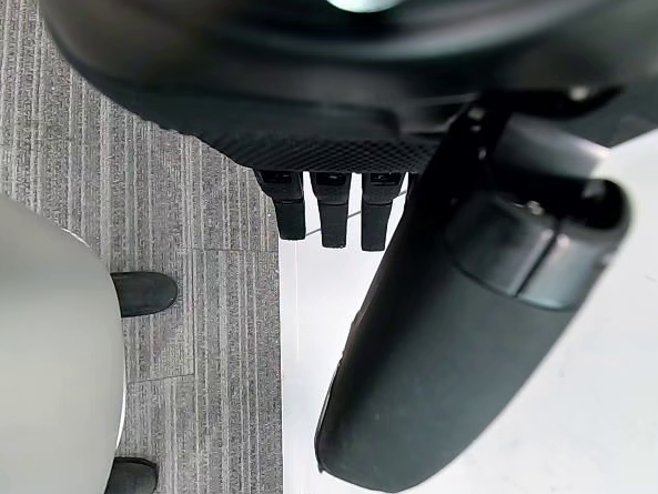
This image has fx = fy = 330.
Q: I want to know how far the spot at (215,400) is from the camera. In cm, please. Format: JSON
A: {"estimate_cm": 56.5}
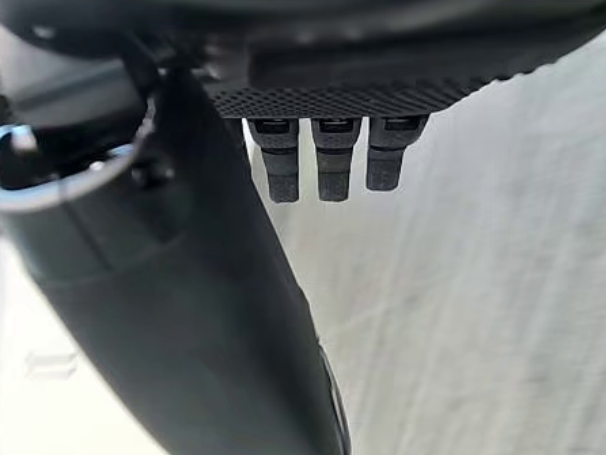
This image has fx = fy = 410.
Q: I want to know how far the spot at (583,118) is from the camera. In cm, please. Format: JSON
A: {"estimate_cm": 59.7}
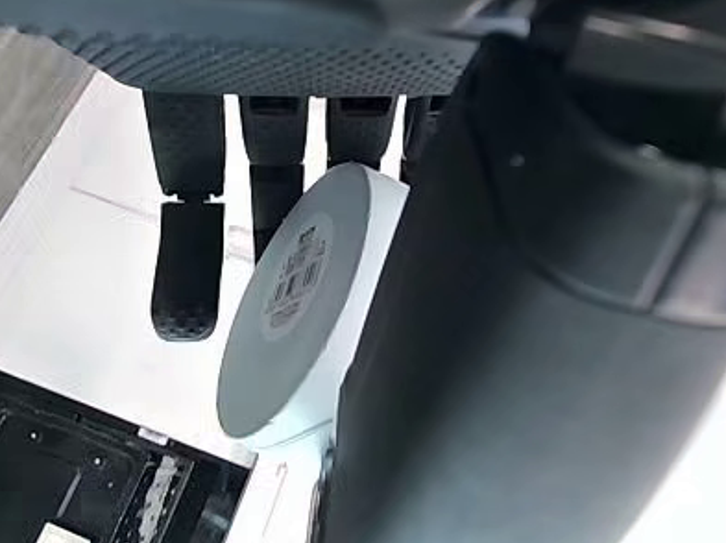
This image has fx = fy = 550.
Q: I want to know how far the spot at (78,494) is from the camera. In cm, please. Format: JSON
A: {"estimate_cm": 97.8}
